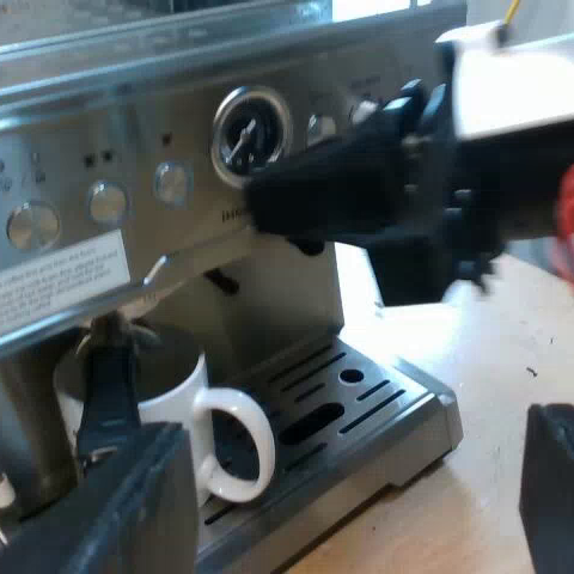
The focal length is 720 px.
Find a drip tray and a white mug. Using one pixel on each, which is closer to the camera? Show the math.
Drip tray: pixel (358, 427), depth ≈ 49.5 cm
White mug: pixel (185, 401), depth ≈ 39.0 cm
Depths: 39.0 < 49.5
Closer: white mug
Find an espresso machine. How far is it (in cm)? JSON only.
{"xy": [101, 118], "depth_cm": 27.5}
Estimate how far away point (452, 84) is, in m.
0.22
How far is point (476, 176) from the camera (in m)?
0.22
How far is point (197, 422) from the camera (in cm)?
40.5
